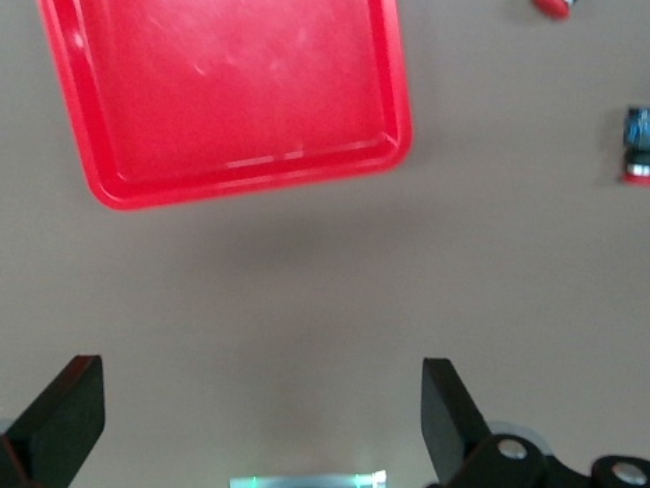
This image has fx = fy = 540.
Q1. What's the lateral misalignment of the red tray at <225, 49> relative to the jaws, in cm? Tell me briefly.
A1. Probably 6.4 centimetres to the left.

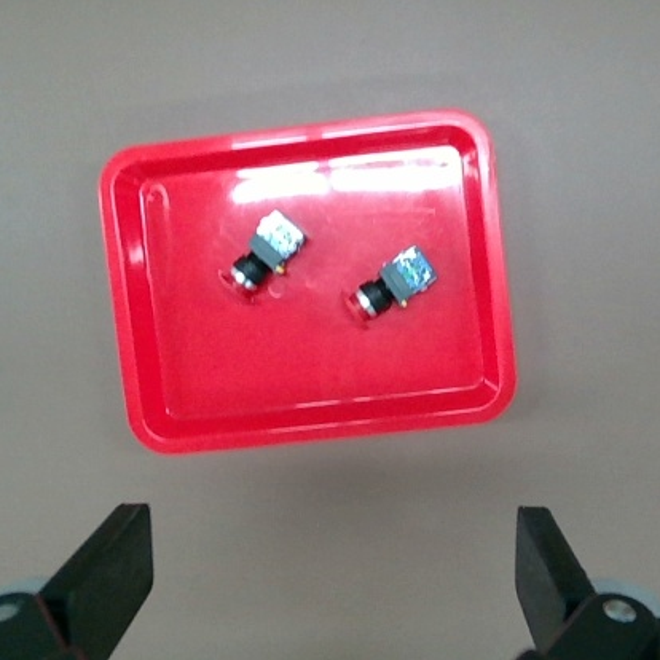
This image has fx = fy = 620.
Q2. What's the lateral misalignment of the red tray at <145, 302> relative to the jaws, in cm? Tell me briefly.
A2. Probably 19.2 centimetres to the left.

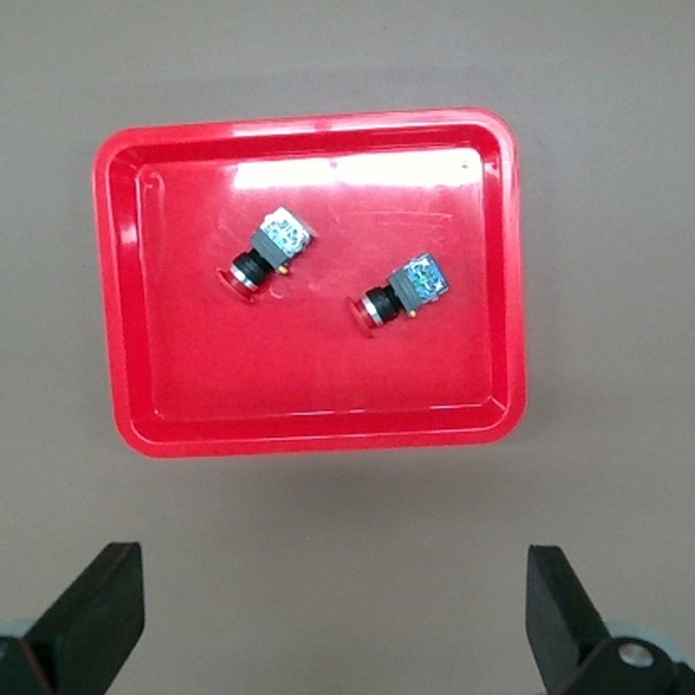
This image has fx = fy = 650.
Q3. What's the lateral misalignment of the red tray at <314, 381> relative to the jaws, in cm? Tell me briefly.
A3. Probably 4.3 centimetres to the left.

